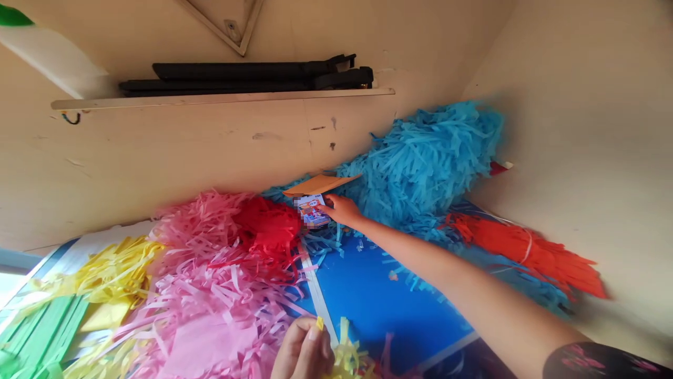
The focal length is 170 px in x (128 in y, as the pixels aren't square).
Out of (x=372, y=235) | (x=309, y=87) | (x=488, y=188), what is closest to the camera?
(x=309, y=87)

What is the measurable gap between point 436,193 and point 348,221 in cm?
26.7

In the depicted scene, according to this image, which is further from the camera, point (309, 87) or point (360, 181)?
point (360, 181)

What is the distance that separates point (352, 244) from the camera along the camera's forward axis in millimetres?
451

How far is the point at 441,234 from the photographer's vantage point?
427 millimetres

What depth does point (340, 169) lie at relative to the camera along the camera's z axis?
553 millimetres

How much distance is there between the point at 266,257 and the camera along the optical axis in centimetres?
40.6

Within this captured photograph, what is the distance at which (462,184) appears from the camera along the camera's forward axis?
1.531ft

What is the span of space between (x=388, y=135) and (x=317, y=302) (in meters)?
0.57

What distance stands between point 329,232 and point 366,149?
0.39 metres

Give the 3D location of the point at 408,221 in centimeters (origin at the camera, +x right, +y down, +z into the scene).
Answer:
(19.9, 12.5, 49.0)

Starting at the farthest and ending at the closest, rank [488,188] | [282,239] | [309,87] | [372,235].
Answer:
[488,188]
[282,239]
[372,235]
[309,87]

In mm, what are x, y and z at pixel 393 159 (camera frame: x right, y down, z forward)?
(138, -103, 433)

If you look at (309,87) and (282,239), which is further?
(282,239)

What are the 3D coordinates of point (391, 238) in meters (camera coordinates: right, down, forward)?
(0.108, 0.140, 0.355)

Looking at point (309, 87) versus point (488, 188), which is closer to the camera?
point (309, 87)

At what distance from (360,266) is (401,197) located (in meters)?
0.25

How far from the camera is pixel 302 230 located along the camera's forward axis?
1.520ft

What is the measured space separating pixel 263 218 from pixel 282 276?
0.673ft

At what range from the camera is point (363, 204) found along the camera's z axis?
1.501 feet

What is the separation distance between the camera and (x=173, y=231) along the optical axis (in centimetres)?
39.3

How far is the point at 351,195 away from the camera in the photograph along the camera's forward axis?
493mm

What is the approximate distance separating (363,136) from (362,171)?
161 mm
